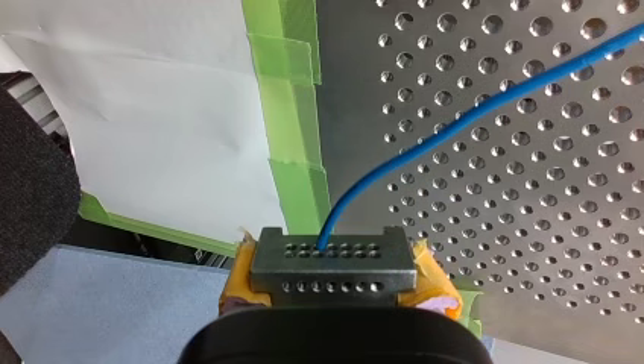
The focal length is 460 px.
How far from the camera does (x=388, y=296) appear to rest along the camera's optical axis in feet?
0.355

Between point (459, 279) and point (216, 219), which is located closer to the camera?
point (459, 279)

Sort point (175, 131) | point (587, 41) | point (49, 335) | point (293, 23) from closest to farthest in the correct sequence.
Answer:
point (587, 41) → point (293, 23) → point (175, 131) → point (49, 335)

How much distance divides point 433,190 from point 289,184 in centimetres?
10.8

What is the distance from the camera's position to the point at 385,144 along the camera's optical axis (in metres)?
0.279

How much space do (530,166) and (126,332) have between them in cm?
49.4

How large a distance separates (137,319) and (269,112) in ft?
1.157

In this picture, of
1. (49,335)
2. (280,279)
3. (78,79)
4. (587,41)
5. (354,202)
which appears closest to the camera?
(280,279)

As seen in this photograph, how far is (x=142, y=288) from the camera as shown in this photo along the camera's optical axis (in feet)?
1.636

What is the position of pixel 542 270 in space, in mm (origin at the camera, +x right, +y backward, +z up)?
(144, -301, -50)

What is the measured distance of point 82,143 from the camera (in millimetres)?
450

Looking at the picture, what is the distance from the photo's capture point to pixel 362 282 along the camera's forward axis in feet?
0.352

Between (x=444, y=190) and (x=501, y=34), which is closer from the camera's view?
(x=501, y=34)

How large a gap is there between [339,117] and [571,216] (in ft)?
0.478

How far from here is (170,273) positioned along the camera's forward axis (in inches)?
18.72

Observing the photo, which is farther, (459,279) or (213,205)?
(213,205)

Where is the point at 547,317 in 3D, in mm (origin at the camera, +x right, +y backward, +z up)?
(162, -334, -89)

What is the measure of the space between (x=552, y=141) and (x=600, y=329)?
166mm

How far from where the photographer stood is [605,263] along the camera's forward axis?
278mm

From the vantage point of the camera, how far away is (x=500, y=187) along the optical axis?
268 mm

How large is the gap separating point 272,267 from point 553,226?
0.221 meters

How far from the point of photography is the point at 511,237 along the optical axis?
0.292 m

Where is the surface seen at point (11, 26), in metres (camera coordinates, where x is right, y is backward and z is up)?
(-0.262, -0.382, 0.141)
